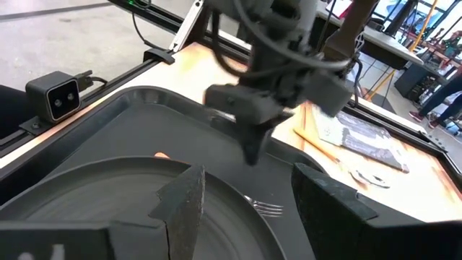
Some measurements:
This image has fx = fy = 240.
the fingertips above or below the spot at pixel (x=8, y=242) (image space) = above
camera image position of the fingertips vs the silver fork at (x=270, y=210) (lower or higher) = higher
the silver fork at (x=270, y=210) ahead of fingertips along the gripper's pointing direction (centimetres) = 15.1
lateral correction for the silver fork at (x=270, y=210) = right
